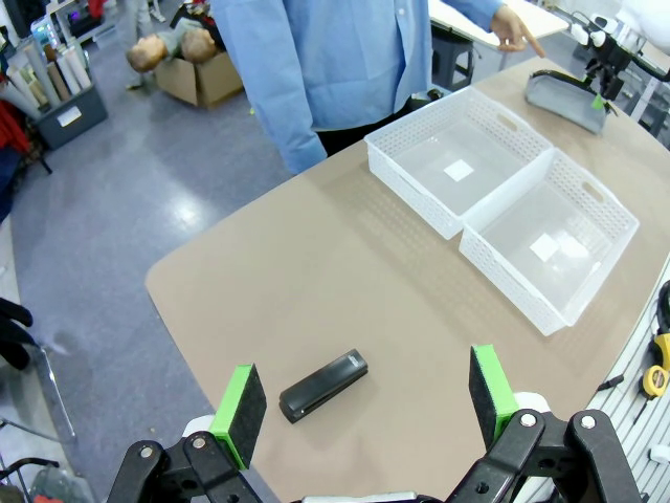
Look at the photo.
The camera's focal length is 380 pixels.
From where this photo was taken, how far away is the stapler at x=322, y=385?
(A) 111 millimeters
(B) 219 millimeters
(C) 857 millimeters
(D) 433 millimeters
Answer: (D) 433 millimeters
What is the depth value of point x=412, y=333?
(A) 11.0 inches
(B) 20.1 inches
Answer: (B) 20.1 inches
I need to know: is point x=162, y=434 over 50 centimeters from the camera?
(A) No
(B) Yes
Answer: (B) Yes
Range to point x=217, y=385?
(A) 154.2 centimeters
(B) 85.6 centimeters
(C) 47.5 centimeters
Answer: (C) 47.5 centimeters
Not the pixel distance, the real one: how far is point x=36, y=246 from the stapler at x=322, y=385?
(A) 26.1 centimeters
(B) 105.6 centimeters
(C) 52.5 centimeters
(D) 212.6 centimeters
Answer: (D) 212.6 centimeters
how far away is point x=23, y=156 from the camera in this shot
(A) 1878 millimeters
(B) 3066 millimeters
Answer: (A) 1878 millimeters
